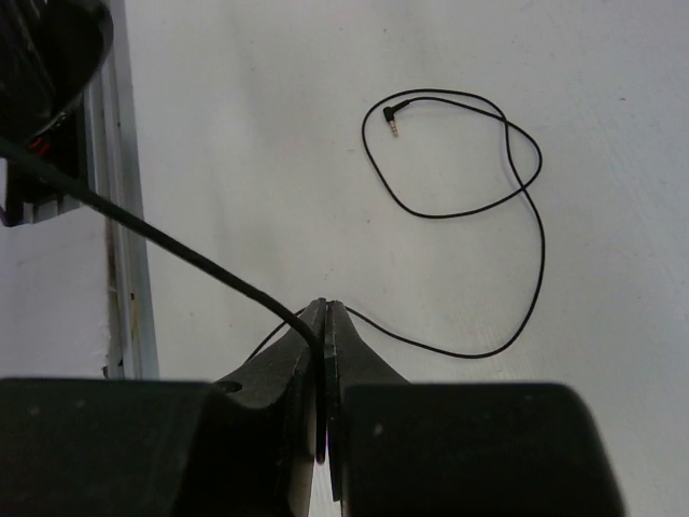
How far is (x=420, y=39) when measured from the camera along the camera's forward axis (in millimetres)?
374

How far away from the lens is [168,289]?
0.364 m

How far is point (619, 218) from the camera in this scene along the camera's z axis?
0.962 feet

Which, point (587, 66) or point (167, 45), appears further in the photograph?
point (167, 45)

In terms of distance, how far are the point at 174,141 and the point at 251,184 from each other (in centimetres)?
10.2

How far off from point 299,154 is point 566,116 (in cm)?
21.7

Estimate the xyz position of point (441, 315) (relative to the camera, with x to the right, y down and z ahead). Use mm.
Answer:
(70, 36, 304)

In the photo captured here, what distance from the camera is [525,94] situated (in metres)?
0.336

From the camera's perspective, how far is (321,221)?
0.347m

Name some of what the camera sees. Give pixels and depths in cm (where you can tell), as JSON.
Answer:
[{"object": "plug", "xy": [390, 113], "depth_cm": 35.6}, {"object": "thin cord", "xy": [160, 242]}]

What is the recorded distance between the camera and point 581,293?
286 mm

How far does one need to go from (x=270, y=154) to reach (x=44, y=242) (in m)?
0.246

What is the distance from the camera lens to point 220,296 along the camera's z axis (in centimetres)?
35.1

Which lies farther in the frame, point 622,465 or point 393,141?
point 393,141

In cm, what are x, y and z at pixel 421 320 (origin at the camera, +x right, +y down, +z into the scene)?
(5.6, 4.0, 30.7)

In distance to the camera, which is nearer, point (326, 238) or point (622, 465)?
point (622, 465)

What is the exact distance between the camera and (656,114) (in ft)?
1.007

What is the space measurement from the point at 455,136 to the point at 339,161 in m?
0.097
